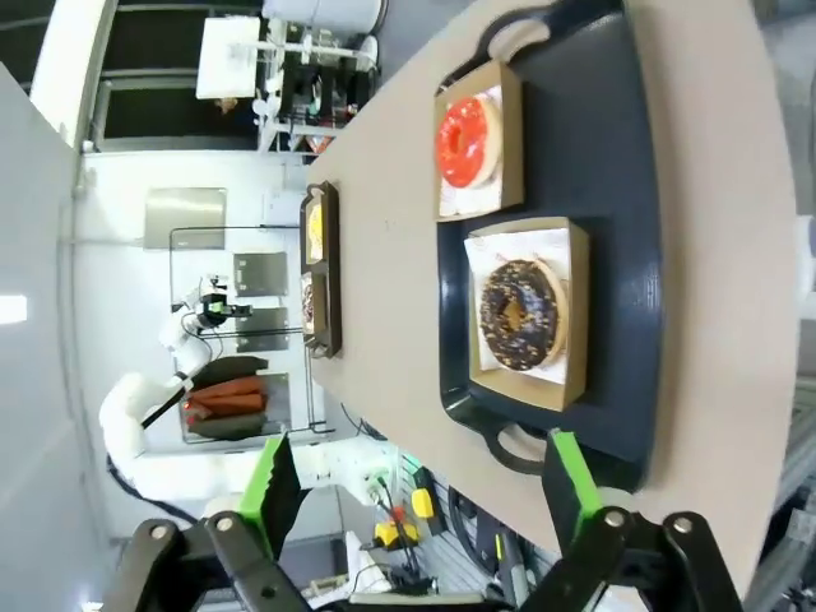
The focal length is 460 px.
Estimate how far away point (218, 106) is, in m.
4.53
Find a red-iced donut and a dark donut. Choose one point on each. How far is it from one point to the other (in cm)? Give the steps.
Red-iced donut: at (468, 137), depth ~ 42.6 cm
Dark donut: at (519, 311), depth ~ 38.1 cm
Gap across the image ~ 17.5 cm
Depth gap = 42.6 - 38.1 = 4.5 cm
Distance = sqrt(gap across the image**2 + depth gap**2) = sqrt(17.5**2 + 4.5**2) = 18.1 cm
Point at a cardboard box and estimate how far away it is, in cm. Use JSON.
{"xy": [537, 392], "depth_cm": 37.1}
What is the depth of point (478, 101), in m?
0.41
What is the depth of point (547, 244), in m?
0.35
